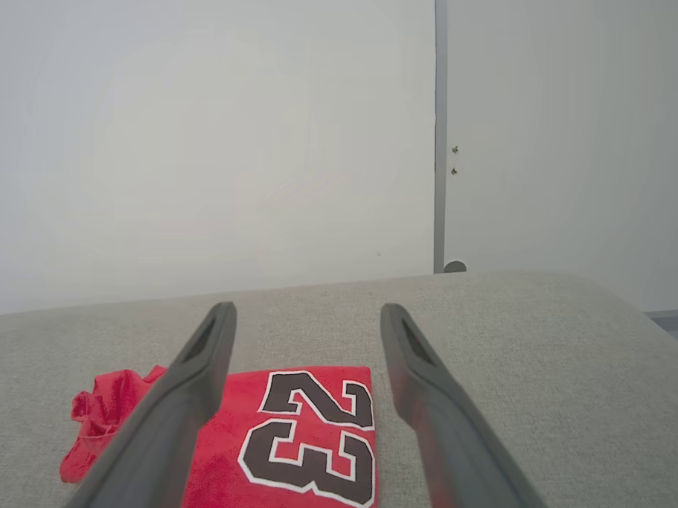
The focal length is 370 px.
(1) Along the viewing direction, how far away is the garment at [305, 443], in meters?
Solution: 0.217m
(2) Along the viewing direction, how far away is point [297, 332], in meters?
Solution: 0.389m
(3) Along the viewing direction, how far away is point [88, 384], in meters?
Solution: 0.334m
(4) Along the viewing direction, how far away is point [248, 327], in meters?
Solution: 0.407m
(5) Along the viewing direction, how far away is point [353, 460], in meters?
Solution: 0.214m
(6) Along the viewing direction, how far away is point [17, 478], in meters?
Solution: 0.245m
